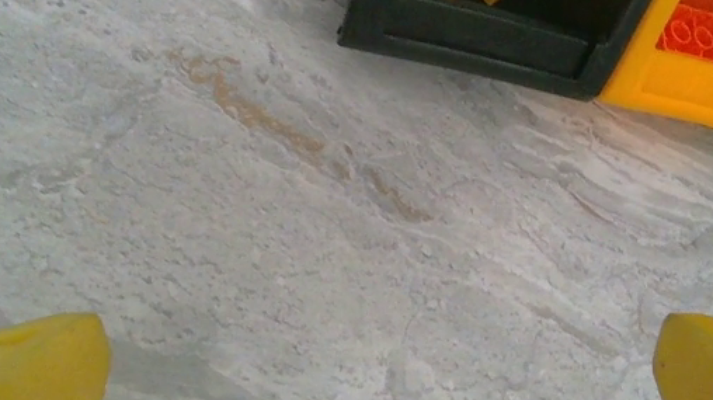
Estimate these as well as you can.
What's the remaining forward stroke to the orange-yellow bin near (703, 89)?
16.9 centimeters
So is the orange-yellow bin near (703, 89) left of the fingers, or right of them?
right
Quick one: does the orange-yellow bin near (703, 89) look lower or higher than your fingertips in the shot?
higher
